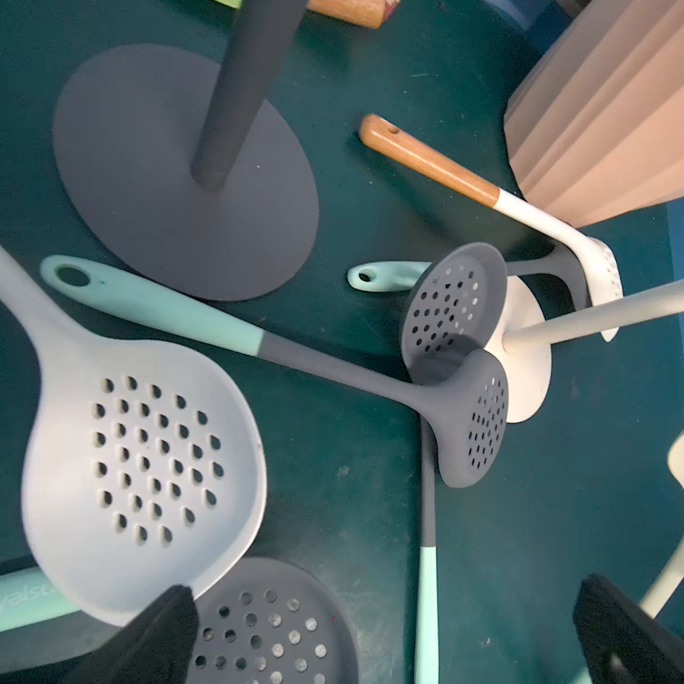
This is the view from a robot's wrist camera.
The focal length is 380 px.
how far do I still have to push forward to be even with the slim mint handle at <381, 276> -> 211 millimetres
how far do I still have to push forward to be even with the pink flowerpot at <635, 122> -> 284 millimetres
how far do I still have to push forward to be even with the mint-green handle at <118, 293> -> 113 millimetres
Vertically, in the tool's frame, how far is it from the tool tip's line to the mint-green handle at <118, 293>? -> up 37 millimetres
Would you say the mint-green handle at <118, 293> is left or right of the gripper? -> left
Horizontal and vertical move so the jaws point at the pink flowerpot at <635, 122>? -> right 196 millimetres; up 114 millimetres
Give me the side offset to the slim mint handle at <381, 276>, measured from the fingertips. -> left 2 millimetres
